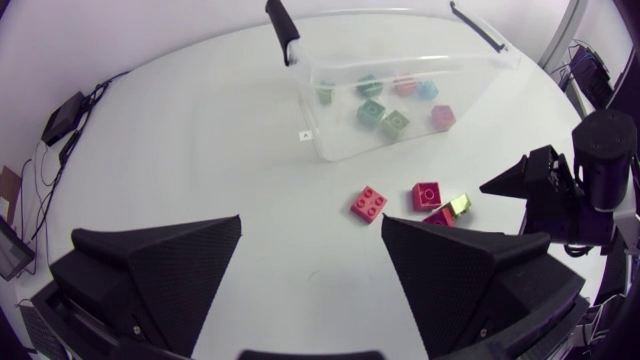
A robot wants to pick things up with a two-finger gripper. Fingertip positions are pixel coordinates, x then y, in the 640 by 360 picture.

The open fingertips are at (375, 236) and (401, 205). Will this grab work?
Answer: No

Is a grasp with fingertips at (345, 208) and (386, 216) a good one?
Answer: Yes

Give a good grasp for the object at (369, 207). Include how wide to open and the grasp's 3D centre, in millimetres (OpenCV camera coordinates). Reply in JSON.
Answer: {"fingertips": [[345, 220], [386, 192]], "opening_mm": 64, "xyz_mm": [69, 53, 269]}

